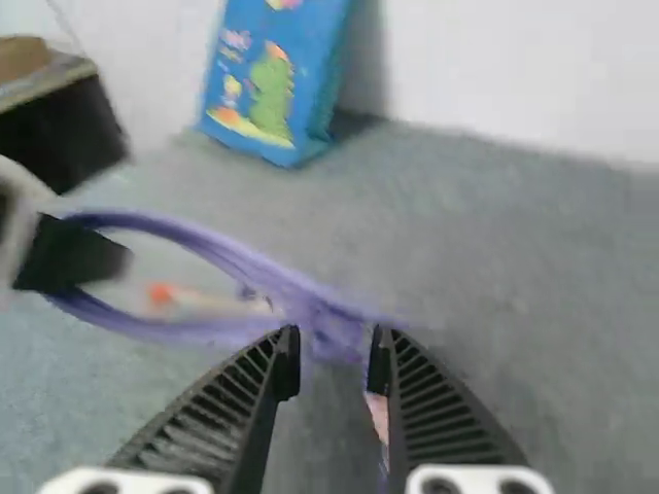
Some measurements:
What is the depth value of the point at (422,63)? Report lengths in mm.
493 millimetres
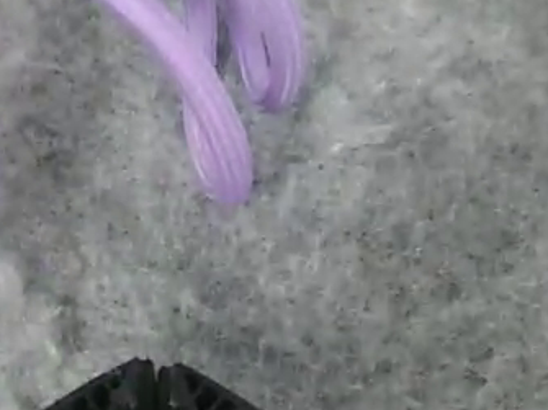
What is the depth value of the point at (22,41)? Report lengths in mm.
144 millimetres
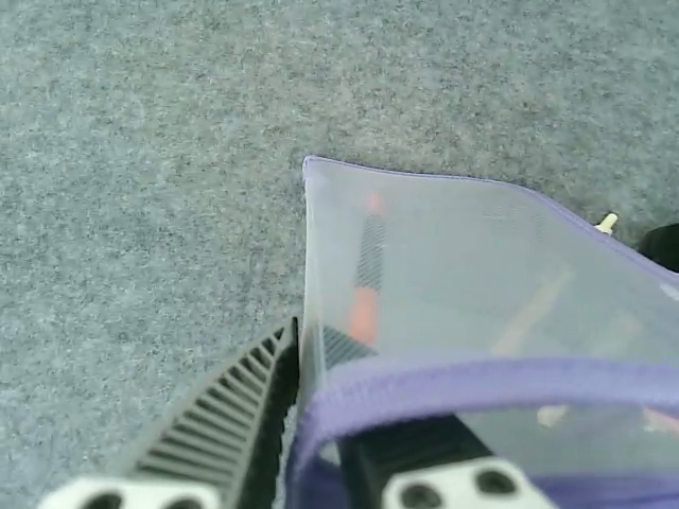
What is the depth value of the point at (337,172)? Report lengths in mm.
288 millimetres
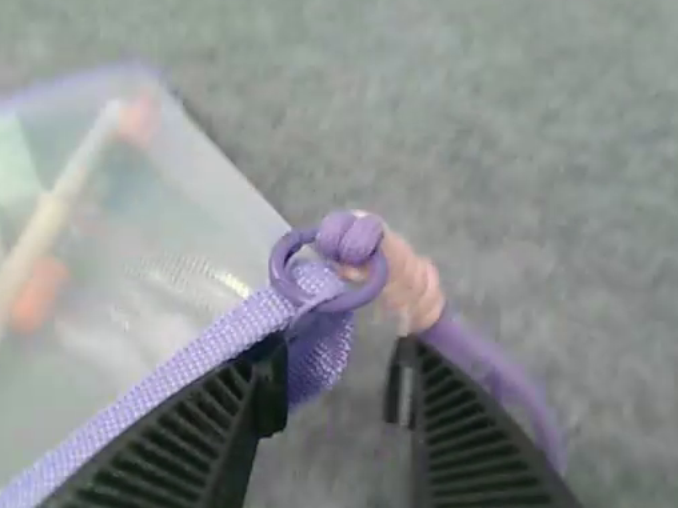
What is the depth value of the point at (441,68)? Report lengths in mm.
321 millimetres
